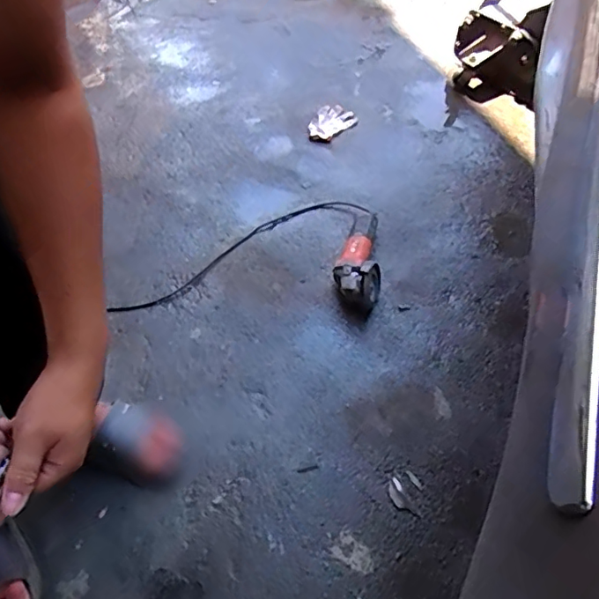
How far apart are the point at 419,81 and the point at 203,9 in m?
0.960

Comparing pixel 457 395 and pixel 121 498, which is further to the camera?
pixel 457 395

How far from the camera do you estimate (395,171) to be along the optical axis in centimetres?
146.7

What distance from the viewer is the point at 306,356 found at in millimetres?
1095

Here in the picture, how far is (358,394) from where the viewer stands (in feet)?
3.438

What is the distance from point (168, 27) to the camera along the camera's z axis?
77.26 inches

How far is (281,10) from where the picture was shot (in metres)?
2.046

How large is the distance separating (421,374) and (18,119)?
861 mm

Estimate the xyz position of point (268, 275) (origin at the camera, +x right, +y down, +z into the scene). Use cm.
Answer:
(-7.3, -5.6, 122.8)

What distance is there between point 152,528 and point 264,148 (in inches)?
40.51

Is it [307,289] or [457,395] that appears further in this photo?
[307,289]

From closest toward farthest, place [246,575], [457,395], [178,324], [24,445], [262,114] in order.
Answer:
[24,445]
[246,575]
[457,395]
[178,324]
[262,114]

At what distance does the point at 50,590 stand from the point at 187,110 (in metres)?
1.285

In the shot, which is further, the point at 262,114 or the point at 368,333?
the point at 262,114

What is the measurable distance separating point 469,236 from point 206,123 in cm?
81.7

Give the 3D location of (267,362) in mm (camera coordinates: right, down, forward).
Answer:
(-67, 130, 1093)

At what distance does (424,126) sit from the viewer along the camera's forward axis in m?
1.572

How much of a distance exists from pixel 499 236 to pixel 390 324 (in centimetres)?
37.8

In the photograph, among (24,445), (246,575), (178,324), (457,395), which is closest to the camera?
(24,445)

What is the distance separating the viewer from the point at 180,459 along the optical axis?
3.140 ft

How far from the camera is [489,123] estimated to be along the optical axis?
1558mm

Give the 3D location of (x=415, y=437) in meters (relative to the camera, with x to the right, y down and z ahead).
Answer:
(0.215, 0.257, 0.994)

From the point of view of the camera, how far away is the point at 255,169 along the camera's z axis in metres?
1.445
